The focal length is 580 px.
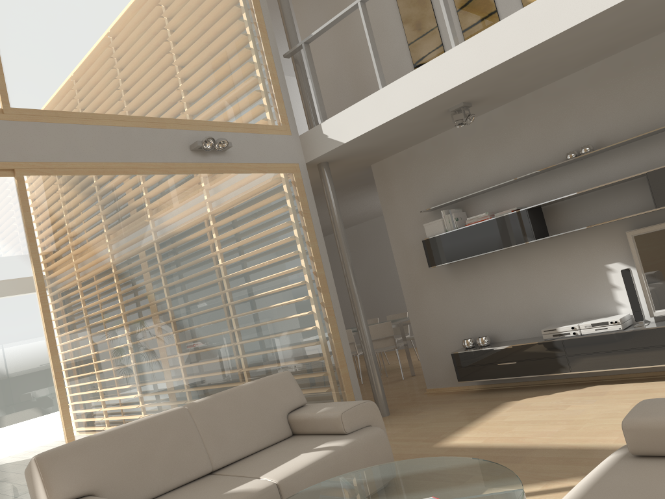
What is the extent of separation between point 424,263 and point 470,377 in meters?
1.33

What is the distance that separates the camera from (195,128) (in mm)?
5095

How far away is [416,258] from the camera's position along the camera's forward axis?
6451 millimetres

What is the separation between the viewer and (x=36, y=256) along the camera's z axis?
393cm

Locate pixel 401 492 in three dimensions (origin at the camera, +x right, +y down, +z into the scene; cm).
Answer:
(30, 106, 252)

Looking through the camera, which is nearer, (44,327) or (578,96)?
(44,327)

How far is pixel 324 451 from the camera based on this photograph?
132 inches

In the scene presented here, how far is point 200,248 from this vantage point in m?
4.85

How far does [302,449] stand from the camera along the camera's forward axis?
11.4ft

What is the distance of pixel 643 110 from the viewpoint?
472 cm

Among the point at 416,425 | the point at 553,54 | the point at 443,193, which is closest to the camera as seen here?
the point at 553,54

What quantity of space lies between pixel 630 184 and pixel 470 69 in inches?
66.6

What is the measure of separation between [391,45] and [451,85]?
1.96 metres

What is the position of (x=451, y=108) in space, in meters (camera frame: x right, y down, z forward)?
(1.08, -1.27, 5.21)

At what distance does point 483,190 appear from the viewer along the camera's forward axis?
557 cm

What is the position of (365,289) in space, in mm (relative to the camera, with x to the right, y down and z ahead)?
(690, 841, 12123)

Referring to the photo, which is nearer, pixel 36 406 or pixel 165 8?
pixel 36 406

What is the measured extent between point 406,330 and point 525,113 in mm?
4791

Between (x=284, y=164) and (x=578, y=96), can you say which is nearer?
(x=578, y=96)

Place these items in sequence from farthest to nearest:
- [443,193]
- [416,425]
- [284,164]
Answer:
[443,193]
[284,164]
[416,425]

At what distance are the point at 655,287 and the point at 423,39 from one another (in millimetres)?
3333

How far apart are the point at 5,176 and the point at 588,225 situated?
15.3 ft

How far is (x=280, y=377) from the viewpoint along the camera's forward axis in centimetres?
411
